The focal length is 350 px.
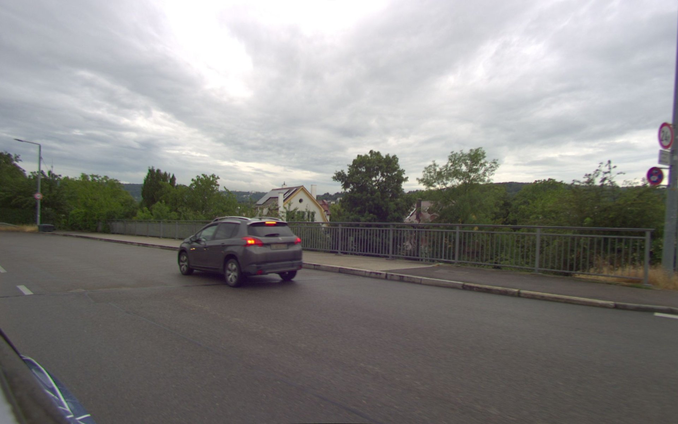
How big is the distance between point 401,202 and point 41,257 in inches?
1077

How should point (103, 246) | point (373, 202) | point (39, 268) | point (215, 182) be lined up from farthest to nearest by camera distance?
1. point (215, 182)
2. point (373, 202)
3. point (103, 246)
4. point (39, 268)

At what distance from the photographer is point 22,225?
3778 cm

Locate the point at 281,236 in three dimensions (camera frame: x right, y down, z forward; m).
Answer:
(-1.05, 0.50, 7.08)

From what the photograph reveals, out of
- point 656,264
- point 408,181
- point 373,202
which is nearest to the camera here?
point 656,264

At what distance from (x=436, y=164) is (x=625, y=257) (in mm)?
28007

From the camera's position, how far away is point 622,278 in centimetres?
806

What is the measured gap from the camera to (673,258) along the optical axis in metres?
7.84

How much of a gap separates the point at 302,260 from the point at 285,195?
1713 inches

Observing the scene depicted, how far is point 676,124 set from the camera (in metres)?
7.78

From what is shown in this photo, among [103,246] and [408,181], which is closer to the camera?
[103,246]

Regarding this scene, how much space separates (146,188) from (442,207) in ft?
104

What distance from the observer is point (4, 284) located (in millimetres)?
7914

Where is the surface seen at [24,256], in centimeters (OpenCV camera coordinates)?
(-1259, 181, 1435)

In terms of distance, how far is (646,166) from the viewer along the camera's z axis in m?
7.99

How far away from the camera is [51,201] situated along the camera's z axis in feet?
125

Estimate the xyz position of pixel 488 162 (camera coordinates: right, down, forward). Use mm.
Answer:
(15937, -4851, 36380)

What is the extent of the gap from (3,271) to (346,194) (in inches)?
1032

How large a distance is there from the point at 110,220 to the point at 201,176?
9178 mm

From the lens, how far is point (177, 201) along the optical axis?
37713 millimetres

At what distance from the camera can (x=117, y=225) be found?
29770mm

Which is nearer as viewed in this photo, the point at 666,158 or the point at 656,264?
the point at 666,158

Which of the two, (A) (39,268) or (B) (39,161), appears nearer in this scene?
(A) (39,268)
